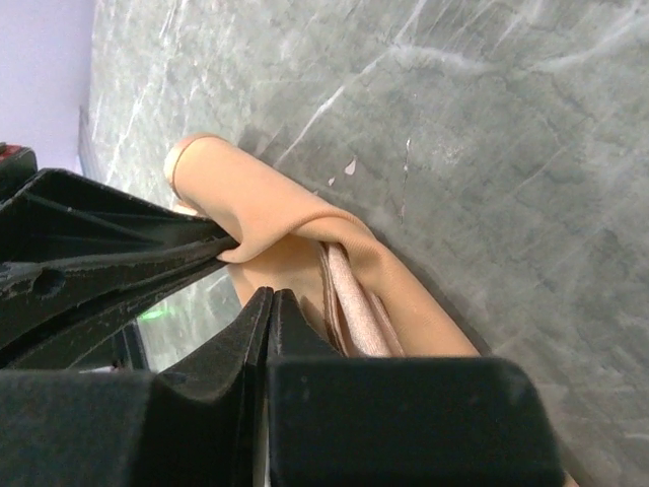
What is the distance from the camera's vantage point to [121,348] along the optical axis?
1.342ft

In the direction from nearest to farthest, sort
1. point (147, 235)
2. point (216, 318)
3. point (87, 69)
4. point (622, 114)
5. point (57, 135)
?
1. point (622, 114)
2. point (147, 235)
3. point (216, 318)
4. point (87, 69)
5. point (57, 135)

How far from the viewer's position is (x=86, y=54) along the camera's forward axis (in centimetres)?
47.7

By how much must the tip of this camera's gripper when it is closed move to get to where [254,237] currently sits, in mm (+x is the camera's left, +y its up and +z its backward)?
(8, 20, 0)

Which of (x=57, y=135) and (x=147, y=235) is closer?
(x=147, y=235)

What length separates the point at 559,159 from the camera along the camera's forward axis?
8.6 cm

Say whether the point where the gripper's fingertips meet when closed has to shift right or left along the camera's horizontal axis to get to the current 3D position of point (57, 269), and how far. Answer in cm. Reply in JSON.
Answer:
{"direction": "left", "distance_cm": 5.9}

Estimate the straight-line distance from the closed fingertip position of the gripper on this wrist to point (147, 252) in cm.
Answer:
4.8

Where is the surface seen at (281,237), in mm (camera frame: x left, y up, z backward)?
(14, 2, -143)

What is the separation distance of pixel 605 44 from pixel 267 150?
0.12m

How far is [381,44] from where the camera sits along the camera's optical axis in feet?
0.39

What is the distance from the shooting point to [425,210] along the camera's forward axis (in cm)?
11.4

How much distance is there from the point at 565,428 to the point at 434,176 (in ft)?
0.20

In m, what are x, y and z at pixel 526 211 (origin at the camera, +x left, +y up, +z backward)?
(-0.041, 0.007, -0.093)

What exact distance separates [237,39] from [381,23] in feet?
0.29

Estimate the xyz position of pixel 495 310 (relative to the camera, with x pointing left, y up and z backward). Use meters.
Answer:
(-0.038, -0.015, -0.101)

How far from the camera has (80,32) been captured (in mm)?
454

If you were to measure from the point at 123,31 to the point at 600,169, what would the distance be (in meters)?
0.37

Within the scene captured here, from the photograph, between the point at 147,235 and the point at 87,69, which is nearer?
the point at 147,235

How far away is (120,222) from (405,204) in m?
0.11

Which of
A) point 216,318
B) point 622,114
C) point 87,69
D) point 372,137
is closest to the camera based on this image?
point 622,114

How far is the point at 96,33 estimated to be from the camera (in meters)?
0.43

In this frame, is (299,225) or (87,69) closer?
(299,225)

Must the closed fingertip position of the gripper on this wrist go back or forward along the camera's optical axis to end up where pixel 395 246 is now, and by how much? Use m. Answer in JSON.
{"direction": "back", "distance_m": 0.025}

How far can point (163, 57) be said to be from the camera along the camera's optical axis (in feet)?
0.88

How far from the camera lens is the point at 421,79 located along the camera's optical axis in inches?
4.35

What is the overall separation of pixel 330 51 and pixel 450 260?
0.248ft
